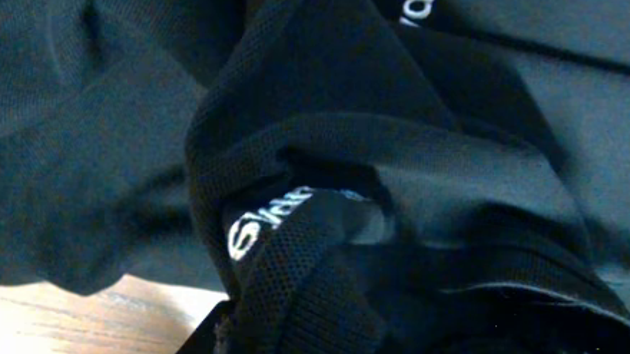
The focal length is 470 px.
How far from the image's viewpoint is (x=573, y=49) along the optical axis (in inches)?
6.19

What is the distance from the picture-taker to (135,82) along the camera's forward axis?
0.480ft

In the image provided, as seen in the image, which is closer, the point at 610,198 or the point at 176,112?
the point at 176,112

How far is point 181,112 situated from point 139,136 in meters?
0.02

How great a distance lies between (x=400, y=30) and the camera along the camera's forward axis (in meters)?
0.15

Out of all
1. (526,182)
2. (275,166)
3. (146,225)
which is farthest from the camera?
(146,225)

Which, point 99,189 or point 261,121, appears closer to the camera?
point 261,121

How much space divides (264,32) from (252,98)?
1.7 cm

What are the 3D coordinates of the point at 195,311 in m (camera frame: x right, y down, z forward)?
(-0.049, 0.055, 0.190)

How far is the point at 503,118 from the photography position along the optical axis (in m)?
0.16

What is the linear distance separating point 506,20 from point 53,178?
0.16 meters

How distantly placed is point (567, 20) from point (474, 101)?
0.04 metres

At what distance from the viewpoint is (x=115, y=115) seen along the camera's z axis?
15.1cm

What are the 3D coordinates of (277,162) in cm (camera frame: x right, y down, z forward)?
(-1.0, -0.4, 11.5)

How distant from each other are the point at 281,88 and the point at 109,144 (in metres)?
0.07

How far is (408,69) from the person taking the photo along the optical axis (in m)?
0.14

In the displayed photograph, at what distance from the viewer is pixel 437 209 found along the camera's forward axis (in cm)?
14.3

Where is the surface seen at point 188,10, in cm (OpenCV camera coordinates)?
(-3.7, -4.8, 13.0)

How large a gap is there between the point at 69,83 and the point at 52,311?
0.10m

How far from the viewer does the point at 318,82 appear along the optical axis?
126mm

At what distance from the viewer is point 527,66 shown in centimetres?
15.6

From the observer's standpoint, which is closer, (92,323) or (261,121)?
(261,121)

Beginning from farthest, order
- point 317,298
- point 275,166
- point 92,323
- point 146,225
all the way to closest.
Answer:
point 92,323 > point 146,225 > point 275,166 > point 317,298
